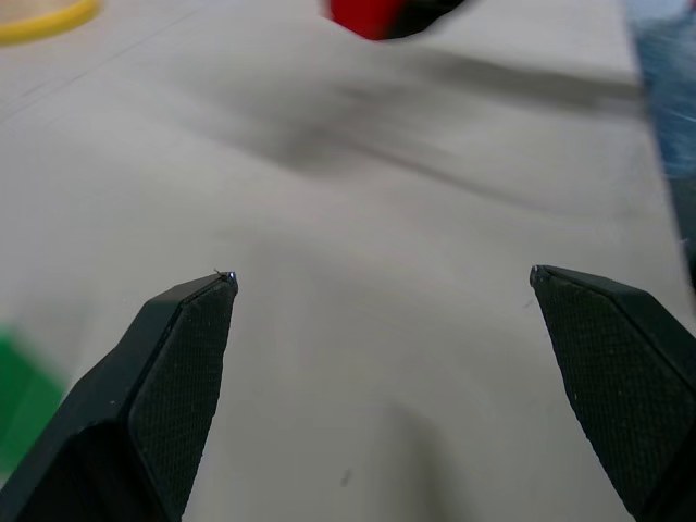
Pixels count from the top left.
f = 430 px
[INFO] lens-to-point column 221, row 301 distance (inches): 4
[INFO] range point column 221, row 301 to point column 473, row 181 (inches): 7
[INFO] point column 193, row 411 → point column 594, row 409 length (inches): 3
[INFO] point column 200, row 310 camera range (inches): 3
